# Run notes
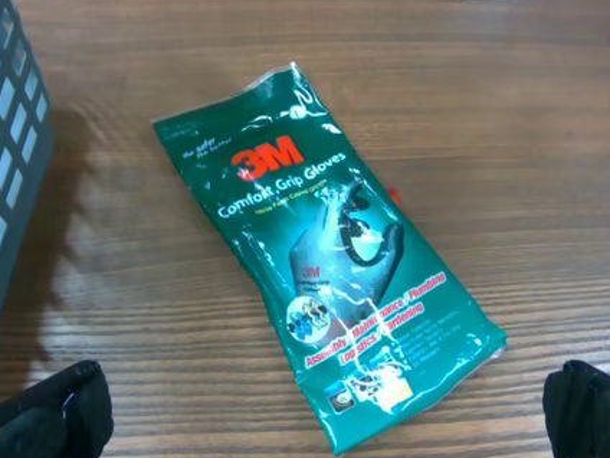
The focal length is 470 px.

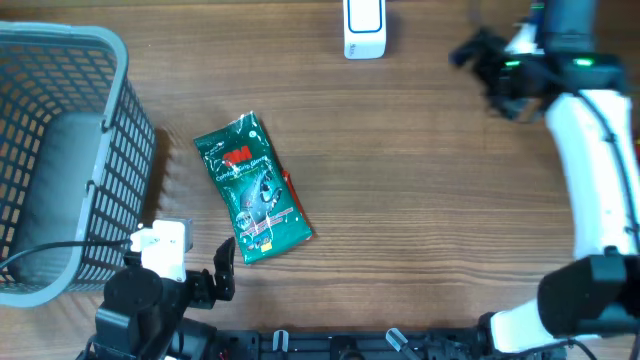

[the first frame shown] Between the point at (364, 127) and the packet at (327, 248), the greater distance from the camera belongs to the point at (364, 127).
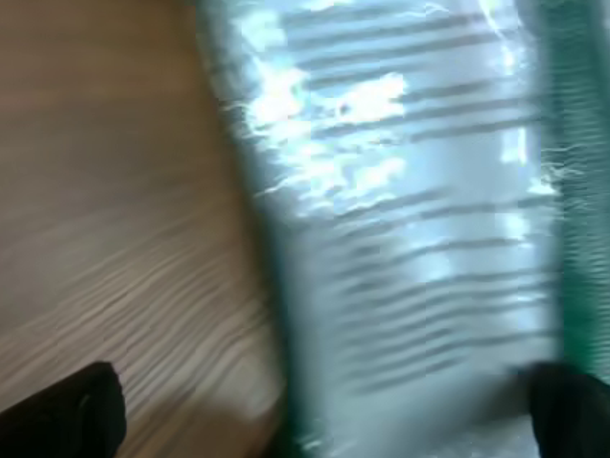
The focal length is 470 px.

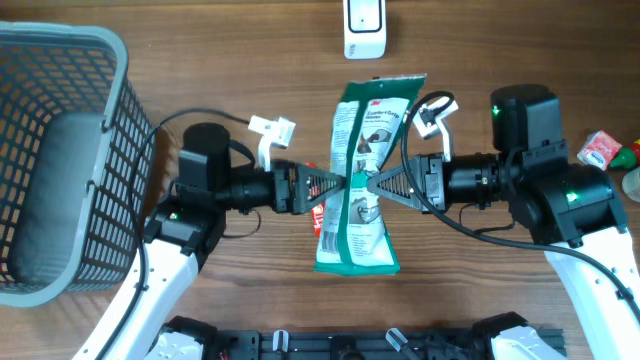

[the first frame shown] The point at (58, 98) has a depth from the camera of forty-two centimetres.
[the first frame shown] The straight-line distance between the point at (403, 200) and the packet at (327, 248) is nine centimetres.
